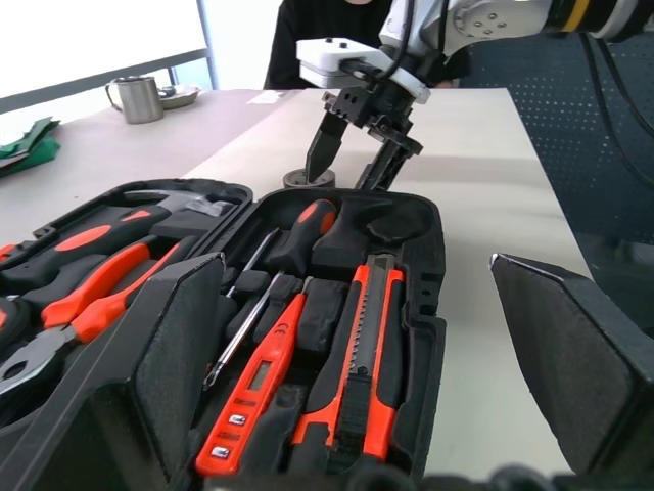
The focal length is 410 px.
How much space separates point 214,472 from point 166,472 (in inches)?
3.63

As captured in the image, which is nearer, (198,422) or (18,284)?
(198,422)

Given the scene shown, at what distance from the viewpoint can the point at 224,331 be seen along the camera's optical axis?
0.693ft

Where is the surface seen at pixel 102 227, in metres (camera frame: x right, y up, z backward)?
(-0.163, 0.014, -0.292)

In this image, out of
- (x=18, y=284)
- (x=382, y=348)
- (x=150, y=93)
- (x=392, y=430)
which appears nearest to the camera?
(x=392, y=430)

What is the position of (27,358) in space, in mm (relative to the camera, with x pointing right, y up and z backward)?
(-142, -53, -189)

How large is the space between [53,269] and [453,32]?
0.312 meters

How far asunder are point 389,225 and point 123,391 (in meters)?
0.247

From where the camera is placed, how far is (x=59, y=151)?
22.50 inches

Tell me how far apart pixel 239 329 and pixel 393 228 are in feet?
0.436

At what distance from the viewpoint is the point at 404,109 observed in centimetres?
29.3

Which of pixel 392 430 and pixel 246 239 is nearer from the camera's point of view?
pixel 392 430

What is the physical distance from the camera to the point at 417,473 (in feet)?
0.442

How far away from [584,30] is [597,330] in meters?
0.311

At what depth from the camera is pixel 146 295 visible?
0.073 m

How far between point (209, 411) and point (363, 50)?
233mm

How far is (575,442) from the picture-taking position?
0.069 m

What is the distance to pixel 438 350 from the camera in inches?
7.06

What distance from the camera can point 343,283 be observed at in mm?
233

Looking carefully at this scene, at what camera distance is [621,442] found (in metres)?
0.061

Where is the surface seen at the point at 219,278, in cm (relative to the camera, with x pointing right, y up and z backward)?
(-2.6, -0.8, -9.9)

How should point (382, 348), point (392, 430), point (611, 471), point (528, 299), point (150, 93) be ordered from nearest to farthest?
point (611, 471)
point (528, 299)
point (392, 430)
point (382, 348)
point (150, 93)
